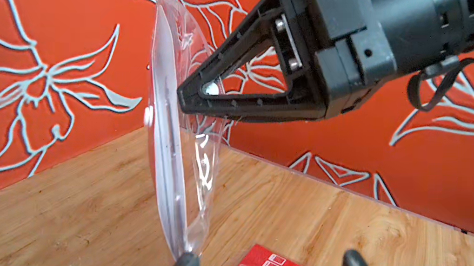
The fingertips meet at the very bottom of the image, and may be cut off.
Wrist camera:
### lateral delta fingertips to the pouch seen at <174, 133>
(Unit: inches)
left 2.0in

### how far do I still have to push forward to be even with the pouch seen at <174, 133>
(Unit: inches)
2.9in

